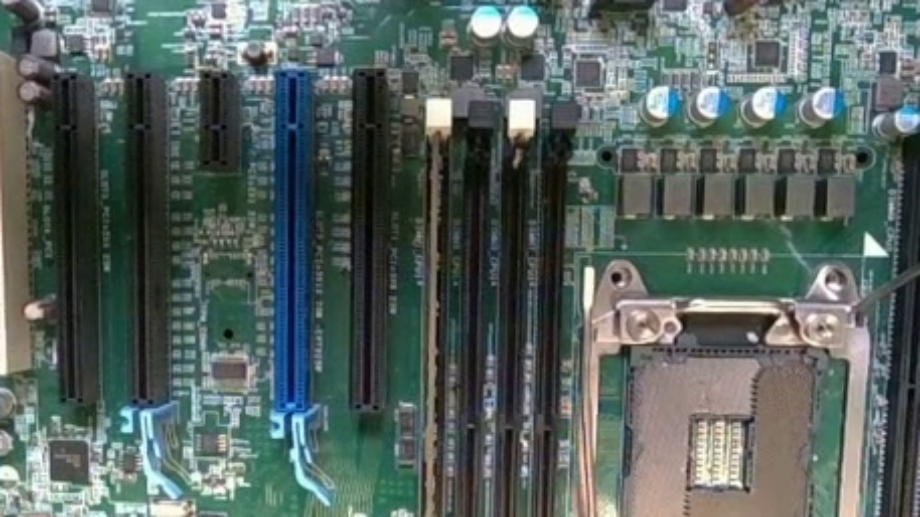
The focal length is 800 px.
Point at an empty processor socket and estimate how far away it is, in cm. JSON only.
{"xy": [719, 441], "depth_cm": 21.4}
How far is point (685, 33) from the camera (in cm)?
20.6
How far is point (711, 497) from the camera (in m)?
0.214
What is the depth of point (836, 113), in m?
0.197
